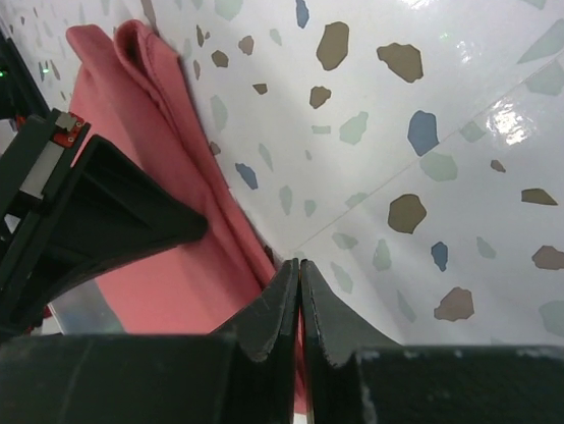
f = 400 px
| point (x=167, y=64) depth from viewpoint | 23.4 centimetres. |
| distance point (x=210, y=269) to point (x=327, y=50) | 14.0 centimetres. |
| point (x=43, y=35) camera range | 38.0 centimetres. |
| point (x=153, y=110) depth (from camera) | 25.0 centimetres. |
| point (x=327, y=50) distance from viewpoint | 15.8 centimetres. |
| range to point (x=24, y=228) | 15.9 centimetres. |
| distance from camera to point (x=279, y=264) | 22.6 centimetres. |
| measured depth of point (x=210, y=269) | 23.8 centimetres. |
